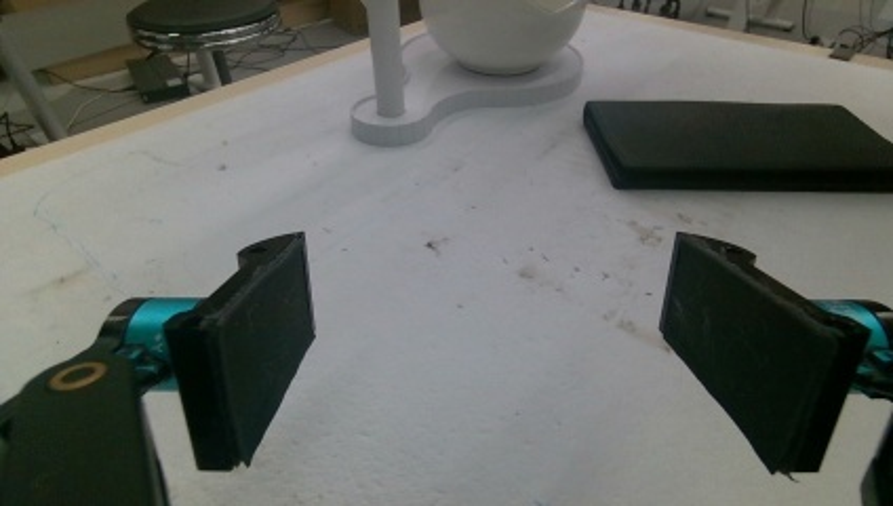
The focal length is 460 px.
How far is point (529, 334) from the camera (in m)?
0.198
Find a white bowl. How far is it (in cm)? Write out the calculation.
Position in the image: (504, 36)
Edges: (432, 36), (571, 36)
Apparent size = 571 - 432 = 139 px
Real size ≈ 11.0 cm
Distance from the camera = focal length × real size / apparent size = 460 × 11.0 / 139 = 36.4 cm
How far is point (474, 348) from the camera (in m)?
0.192
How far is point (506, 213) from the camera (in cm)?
26.2
